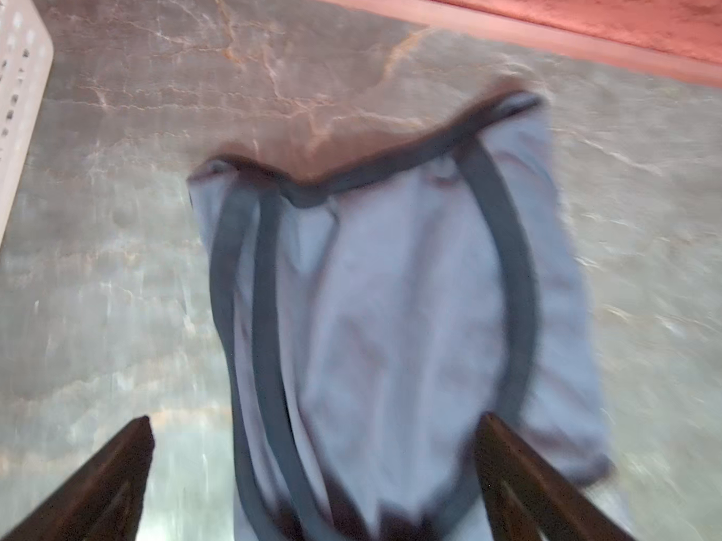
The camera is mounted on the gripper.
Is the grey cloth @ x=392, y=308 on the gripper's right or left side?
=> right
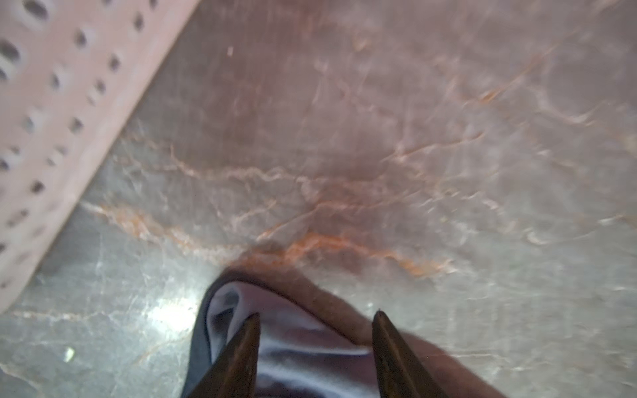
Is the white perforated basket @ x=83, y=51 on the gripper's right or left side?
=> left
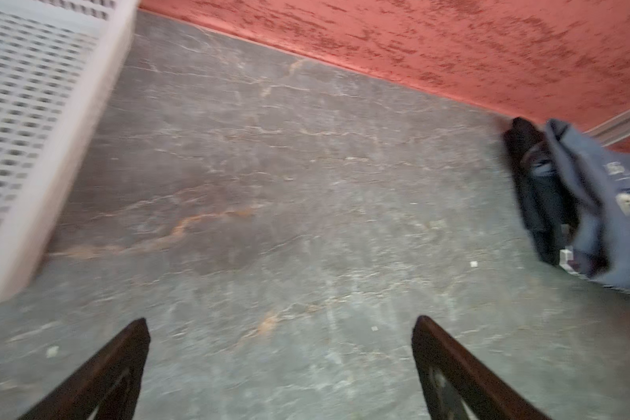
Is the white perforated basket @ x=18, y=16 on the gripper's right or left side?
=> left
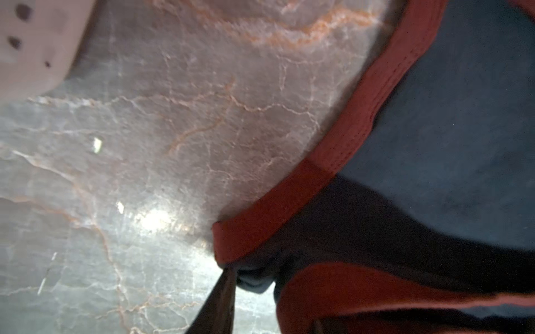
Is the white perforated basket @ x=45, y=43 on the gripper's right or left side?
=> left
